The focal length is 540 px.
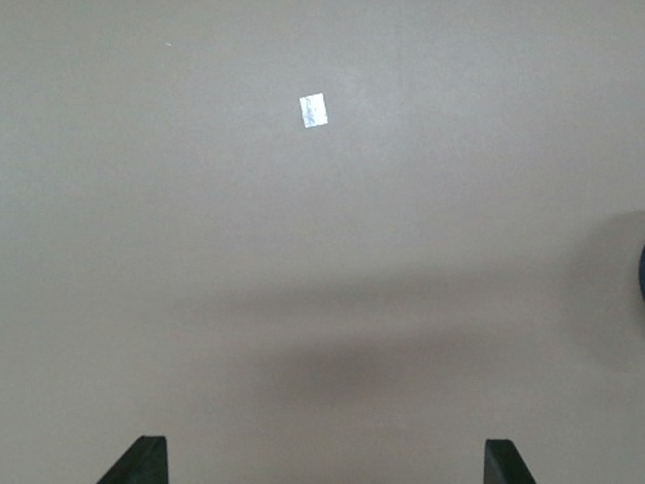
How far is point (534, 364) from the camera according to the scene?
0.559 meters

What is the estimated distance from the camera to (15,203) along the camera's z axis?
1.929 ft

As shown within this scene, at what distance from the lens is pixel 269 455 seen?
23.53 inches

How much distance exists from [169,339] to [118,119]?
9.27 inches

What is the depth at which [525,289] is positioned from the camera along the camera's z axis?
1.806ft

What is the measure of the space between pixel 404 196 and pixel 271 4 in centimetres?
23.2

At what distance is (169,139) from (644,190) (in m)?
0.491

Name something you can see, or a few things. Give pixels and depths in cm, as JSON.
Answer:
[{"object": "small white tag", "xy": [315, 113], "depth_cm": 54.8}]

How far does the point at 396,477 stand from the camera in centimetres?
58.8

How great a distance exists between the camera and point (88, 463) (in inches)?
24.33

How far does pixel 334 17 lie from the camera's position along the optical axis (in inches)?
21.06

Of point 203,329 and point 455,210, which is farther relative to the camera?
point 203,329

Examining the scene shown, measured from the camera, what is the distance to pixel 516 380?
0.563 m

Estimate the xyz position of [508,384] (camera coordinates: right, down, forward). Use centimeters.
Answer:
(20.0, 15.4, 56.4)

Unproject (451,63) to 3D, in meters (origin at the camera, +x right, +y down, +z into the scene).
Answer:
(0.129, -0.179, 0.530)

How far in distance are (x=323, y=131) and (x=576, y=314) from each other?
0.327 metres

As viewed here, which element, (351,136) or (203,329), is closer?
(351,136)
